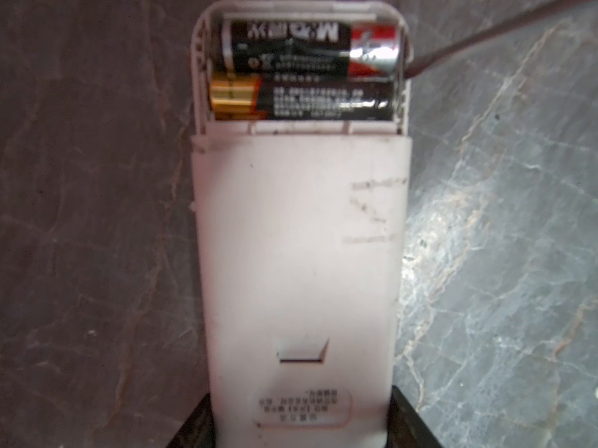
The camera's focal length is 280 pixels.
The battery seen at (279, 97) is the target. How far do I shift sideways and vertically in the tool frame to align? Shift 0.004m left and 0.088m up.
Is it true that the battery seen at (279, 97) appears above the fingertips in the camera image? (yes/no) Yes.
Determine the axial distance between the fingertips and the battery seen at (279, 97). 0.012m or so.
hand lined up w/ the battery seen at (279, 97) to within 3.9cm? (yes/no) no
